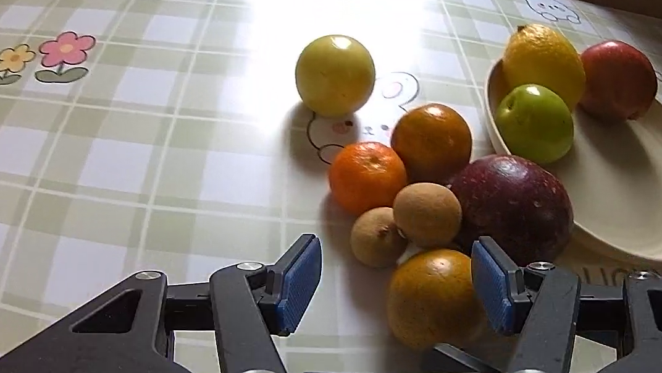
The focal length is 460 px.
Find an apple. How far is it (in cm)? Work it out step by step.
Location: (535, 124)
Edge pixels: (513, 88), (558, 159)
Span in pixels = sqrt((558 - 513)**2 + (159 - 88)**2) = 84 px
Physical span ~ 4.9 cm
Distance = focal length * physical span / span in pixels = 460 * 4.9 / 84 = 26.8 cm
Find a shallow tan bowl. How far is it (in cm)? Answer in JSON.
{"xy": [638, 183], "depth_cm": 29.1}
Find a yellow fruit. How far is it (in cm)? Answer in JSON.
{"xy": [538, 54], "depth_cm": 27.8}
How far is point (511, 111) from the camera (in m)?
0.258
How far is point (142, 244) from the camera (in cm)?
17.8
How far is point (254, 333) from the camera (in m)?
0.073
